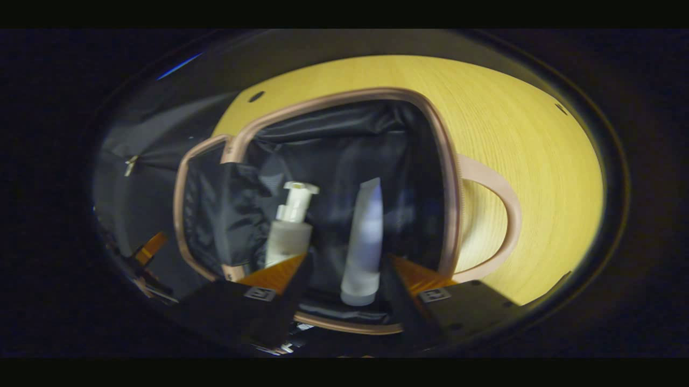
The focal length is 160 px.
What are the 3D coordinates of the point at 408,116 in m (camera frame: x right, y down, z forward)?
(0.068, -0.108, 0.136)

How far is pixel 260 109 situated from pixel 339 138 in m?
0.242

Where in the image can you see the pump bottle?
(289, 231)

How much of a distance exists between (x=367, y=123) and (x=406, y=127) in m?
0.045

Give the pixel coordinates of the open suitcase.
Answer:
(449,177)

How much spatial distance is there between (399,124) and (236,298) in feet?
0.734

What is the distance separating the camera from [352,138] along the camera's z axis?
7.24 inches

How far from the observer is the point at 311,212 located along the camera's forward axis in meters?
0.201

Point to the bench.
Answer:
(527, 129)

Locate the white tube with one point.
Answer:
(365, 244)

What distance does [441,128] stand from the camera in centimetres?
9.9

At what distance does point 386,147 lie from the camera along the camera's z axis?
0.173 meters

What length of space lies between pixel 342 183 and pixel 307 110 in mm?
109

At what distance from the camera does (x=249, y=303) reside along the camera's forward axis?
0.056 m

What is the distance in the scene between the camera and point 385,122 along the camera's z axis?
156 millimetres

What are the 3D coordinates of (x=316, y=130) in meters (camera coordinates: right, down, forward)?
(-0.034, -0.103, 0.173)

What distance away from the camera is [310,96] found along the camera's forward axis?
213 mm

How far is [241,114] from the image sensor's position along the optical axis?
279 millimetres

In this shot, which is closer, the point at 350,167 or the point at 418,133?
the point at 418,133
